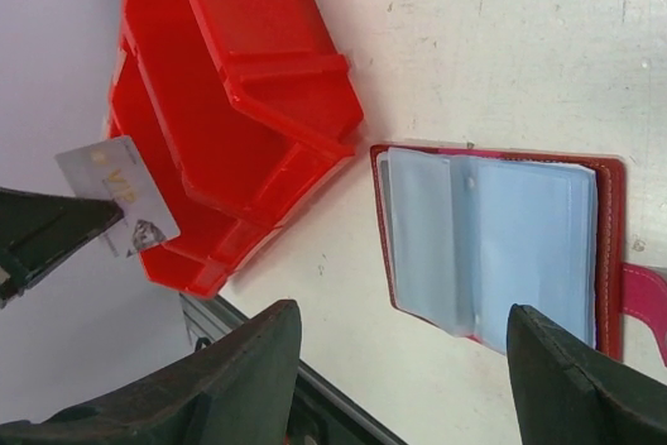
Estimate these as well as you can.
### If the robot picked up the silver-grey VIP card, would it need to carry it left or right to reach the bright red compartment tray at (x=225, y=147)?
Right.

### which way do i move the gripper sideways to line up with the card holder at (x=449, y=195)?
Right.

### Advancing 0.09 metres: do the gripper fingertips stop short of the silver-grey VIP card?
Yes.

